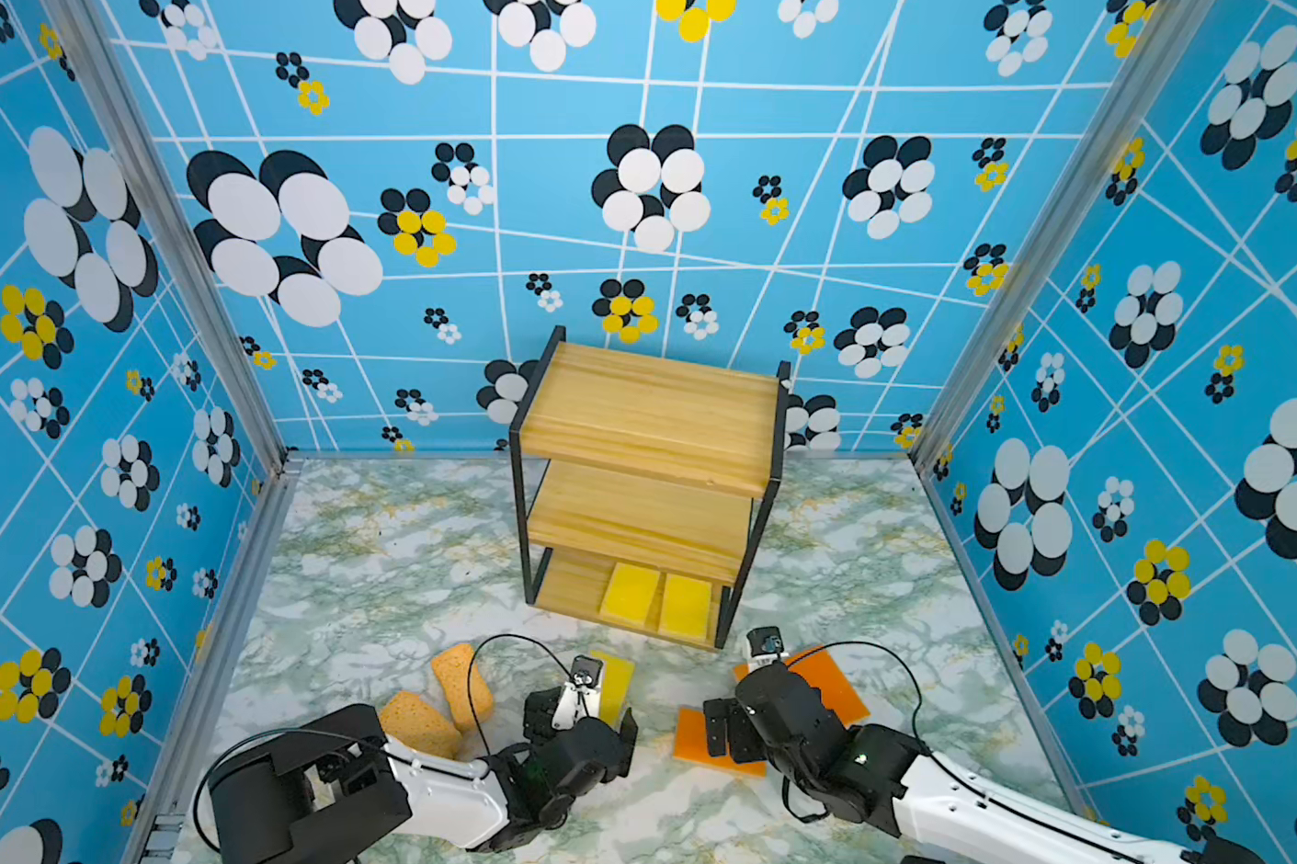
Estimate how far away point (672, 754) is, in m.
0.885
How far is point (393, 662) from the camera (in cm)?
97.4
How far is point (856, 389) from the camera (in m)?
1.149
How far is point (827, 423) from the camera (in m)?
1.217
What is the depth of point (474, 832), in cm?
60.7
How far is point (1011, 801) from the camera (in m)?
0.517
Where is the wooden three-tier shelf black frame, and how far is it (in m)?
(622, 458), 0.755 m
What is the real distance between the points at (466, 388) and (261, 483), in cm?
42.8
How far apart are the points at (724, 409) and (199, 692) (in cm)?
84.7
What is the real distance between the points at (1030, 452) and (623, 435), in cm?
66.0
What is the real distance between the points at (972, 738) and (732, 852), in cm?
36.7
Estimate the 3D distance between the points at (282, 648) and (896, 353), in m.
1.063
